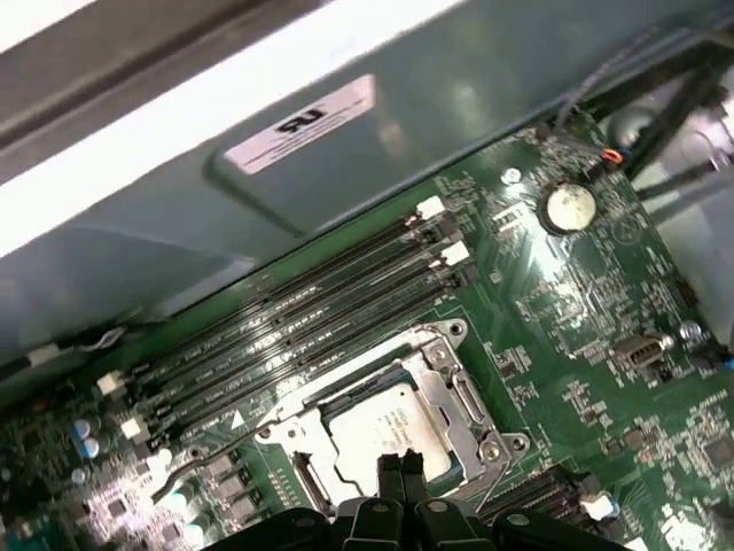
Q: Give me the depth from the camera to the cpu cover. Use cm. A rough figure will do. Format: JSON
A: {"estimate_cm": 19}
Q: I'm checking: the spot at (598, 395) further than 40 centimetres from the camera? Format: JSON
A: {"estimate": false}
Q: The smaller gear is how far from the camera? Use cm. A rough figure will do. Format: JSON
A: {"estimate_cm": null}
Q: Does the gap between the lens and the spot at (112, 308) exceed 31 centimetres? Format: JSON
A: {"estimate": false}
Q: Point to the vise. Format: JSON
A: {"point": null}
